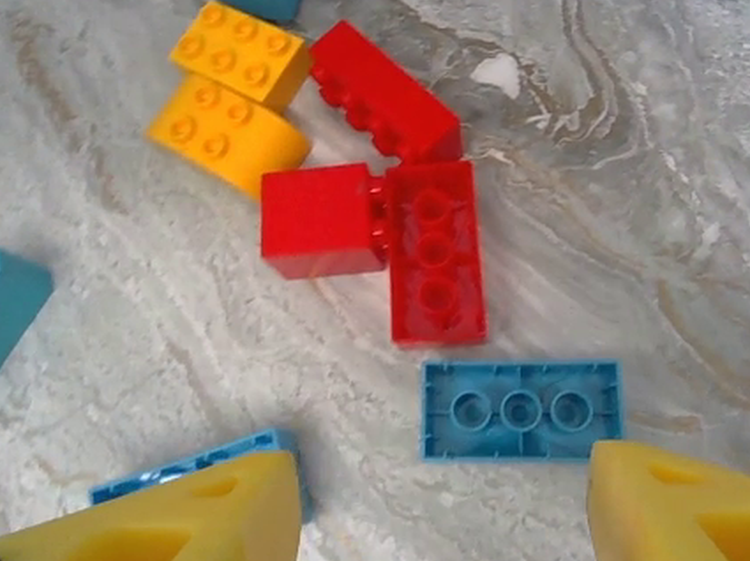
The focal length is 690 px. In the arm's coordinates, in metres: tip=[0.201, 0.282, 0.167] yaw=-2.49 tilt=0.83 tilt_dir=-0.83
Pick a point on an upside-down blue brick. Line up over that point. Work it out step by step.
Upside-down blue brick: at (519, 410)
Going straight down, the gripper lands at: (486, 490)
Offset right in the image ≈ 0.013 m
Offset up in the image ≈ 0.024 m
Image right, in the arm's axes = (cos(yaw), sin(yaw)) = (cos(-2.49), sin(-2.49)) = (-0.795, -0.606)
Image up, in the arm's axes = (-sin(yaw), cos(yaw)) = (0.606, -0.795)
Move = offset right × image right + offset up × image up = 0.013 × (-0.795, -0.606) + 0.024 × (0.606, -0.795) = (0.004, -0.027) m
New position = tip + move = (0.201, 0.282) + (0.004, -0.027) = (0.205, 0.255) m
Distance to move = √(0.004² + (-0.027)²) = 0.027 m
Lined up before the move (within 0.02 m)? 0.027 ≥ 0.02, so no
